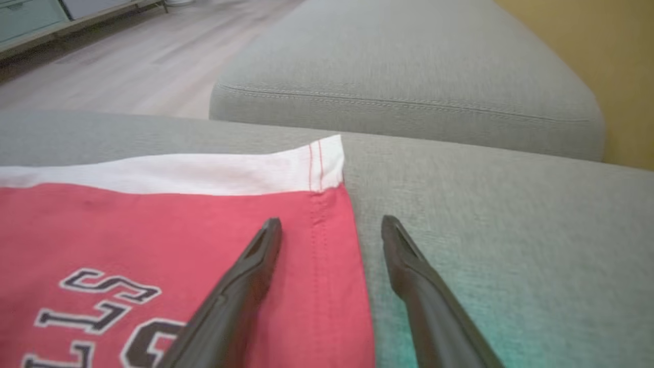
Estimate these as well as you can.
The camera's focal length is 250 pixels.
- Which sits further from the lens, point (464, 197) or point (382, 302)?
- point (464, 197)
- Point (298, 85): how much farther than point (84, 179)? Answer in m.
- 0.185 m
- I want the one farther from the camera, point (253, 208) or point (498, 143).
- point (498, 143)
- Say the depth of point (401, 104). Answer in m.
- 0.303 m
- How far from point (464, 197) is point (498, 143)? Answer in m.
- 0.215 m
